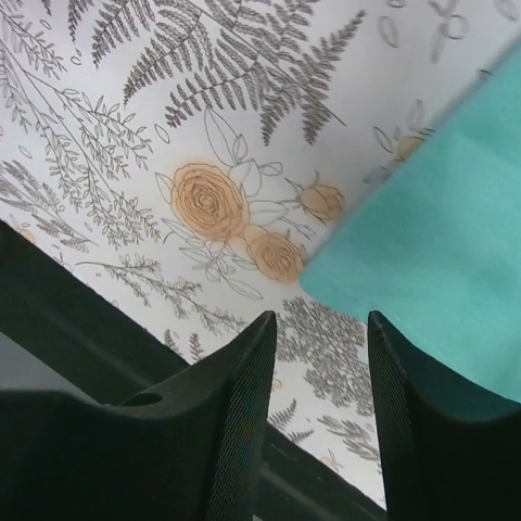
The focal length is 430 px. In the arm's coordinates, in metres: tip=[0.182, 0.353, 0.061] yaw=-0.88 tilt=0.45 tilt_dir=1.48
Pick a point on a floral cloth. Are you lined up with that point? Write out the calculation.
Floral cloth: at (178, 147)
Going straight down, the gripper lands at: (355, 257)
Gap right in the picture ≈ -0.083 m
Gap up in the picture ≈ 0.040 m
Picture right, in the arm's axes = (cos(yaw), sin(yaw)) = (cos(-0.88), sin(-0.88)) = (0.637, -0.771)
Picture up, in the arm's axes = (-sin(yaw), cos(yaw)) = (0.771, 0.637)
Move = gap right × picture right + gap up × picture up = -0.083 × (0.637, -0.771) + 0.040 × (0.771, 0.637) = (-0.022, 0.089) m
Target = tip + move = (0.182, 0.353) + (-0.022, 0.089) = (0.160, 0.442) m
Distance to move = √((-0.022)² + 0.089²) = 0.092 m
Lined up (within 0.02 m)? 0.092 ≥ 0.02, so no
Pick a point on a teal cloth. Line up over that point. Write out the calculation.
Teal cloth: at (513, 250)
Going straight down, the gripper lands at: (355, 257)
Gap right in the picture ≈ 0.061 m
Gap up in the picture ≈ 0.017 m
Picture right, in the arm's axes = (cos(yaw), sin(yaw)) = (cos(-0.88), sin(-0.88)) = (0.637, -0.771)
Picture up, in the arm's axes = (-sin(yaw), cos(yaw)) = (0.771, 0.637)
Move = gap right × picture right + gap up × picture up = 0.061 × (0.637, -0.771) + 0.017 × (0.771, 0.637) = (0.052, -0.036) m
Target = tip + move = (0.182, 0.353) + (0.052, -0.036) = (0.234, 0.317) m
Distance to move = √(0.052² + (-0.036)²) = 0.063 m
Lined up before the move (within 0.02 m)? 0.063 ≥ 0.02, so no
